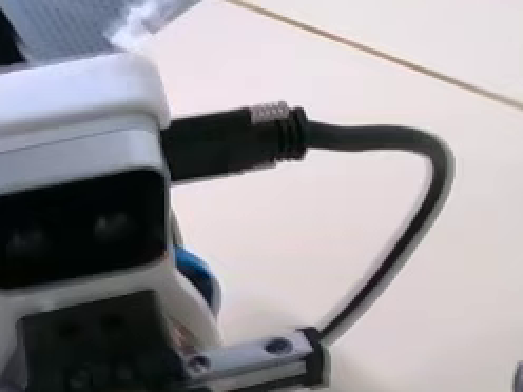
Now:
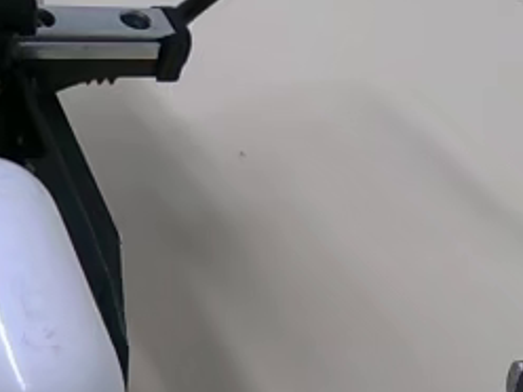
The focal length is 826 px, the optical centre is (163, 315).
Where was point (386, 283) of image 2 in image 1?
out of view
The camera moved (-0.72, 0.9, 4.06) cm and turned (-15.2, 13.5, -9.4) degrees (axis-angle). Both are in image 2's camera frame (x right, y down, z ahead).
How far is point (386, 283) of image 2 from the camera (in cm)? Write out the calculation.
In image 1: out of view, so can't triangulate
Estimated depth ≈ 23.4 cm
